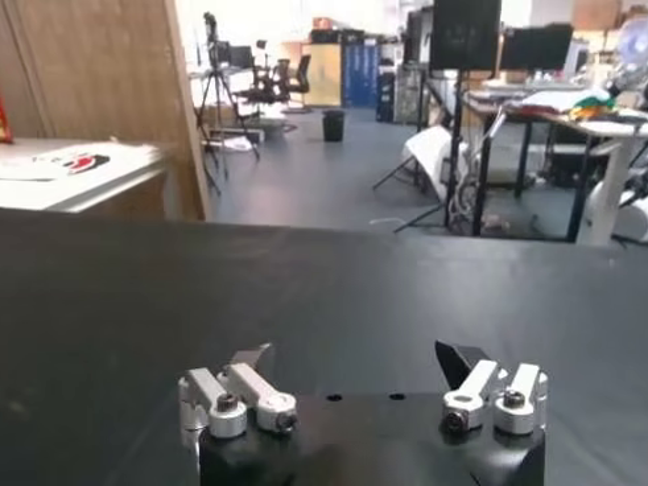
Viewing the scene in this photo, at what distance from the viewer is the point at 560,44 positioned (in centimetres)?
332.1

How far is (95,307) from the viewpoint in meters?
0.457

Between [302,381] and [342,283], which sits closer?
[302,381]

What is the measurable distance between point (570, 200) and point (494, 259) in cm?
300.1

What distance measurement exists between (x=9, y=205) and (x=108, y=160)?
28.4 centimetres

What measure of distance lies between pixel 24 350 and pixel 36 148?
101.9cm

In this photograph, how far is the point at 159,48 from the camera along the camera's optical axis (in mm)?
1323

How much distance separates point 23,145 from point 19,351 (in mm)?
1085

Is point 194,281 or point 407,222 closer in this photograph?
point 194,281

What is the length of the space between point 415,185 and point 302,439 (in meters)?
3.433

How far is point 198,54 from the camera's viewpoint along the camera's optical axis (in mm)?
4933

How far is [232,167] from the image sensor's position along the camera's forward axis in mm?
4147

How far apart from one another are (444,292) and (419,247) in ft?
0.362

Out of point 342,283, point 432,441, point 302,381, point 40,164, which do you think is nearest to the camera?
point 432,441

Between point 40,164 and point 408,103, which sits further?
point 408,103

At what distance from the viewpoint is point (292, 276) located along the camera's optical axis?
50.3 cm

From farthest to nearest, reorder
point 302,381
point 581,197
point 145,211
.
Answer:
point 581,197 → point 145,211 → point 302,381

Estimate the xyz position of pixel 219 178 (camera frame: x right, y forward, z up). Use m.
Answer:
(-0.894, 3.778, 0.550)

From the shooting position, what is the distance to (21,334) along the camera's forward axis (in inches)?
16.45

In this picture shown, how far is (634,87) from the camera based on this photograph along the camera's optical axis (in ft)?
8.040

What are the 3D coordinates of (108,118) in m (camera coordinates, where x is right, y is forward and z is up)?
(-0.705, 1.443, 0.409)

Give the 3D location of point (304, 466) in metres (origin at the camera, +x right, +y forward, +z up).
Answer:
(-0.006, 0.133, -0.069)

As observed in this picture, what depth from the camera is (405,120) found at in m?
6.135
